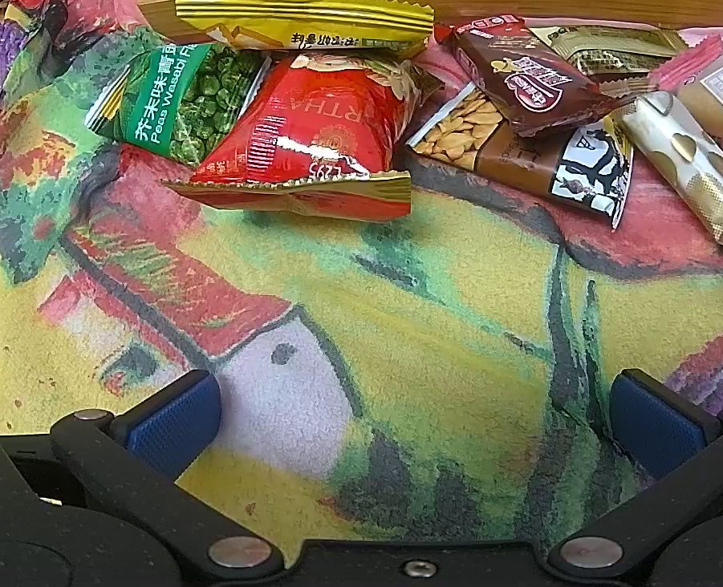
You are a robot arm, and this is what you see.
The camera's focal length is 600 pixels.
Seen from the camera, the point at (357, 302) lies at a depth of 6.6 in.
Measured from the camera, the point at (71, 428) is 3.6 in away.
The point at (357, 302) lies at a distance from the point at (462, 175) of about 2.2 in.
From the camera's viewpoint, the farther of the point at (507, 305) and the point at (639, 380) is the point at (507, 305).
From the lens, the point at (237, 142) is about 6.0 in away.
